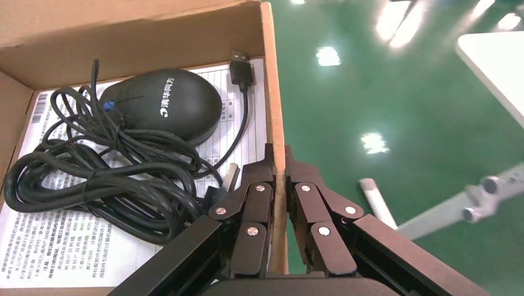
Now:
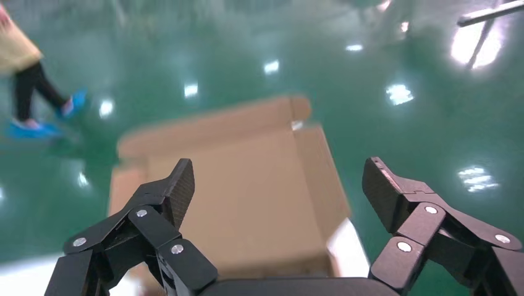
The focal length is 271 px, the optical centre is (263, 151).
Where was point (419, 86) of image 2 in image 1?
[346, 52]
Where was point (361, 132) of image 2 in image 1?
[288, 88]
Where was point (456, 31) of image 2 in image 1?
[385, 4]
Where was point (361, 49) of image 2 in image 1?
[302, 3]
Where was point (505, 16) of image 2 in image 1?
[424, 1]
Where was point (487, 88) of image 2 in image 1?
[399, 64]
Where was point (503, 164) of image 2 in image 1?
[398, 133]
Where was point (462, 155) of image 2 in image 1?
[369, 122]
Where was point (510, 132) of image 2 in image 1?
[408, 107]
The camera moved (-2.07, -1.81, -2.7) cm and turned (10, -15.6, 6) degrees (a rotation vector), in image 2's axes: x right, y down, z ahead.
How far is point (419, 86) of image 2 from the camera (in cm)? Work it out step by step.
Same point in image 1: (346, 52)
Lens distortion: small
Without the rotation = (346, 52) rotated by (-10, 15.6, -6) degrees = (419, 82)
Disparity in y = 82 - 86 = -4 px, too small to triangulate
Estimated depth ≈ 139.1 cm
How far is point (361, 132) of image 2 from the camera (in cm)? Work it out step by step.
Same point in image 1: (288, 88)
Lens distortion: small
Without the rotation = (288, 88) rotated by (-10, 15.6, -6) degrees = (360, 128)
Disparity in y = 128 - 132 = -4 px, too small to triangulate
Estimated depth ≈ 128.0 cm
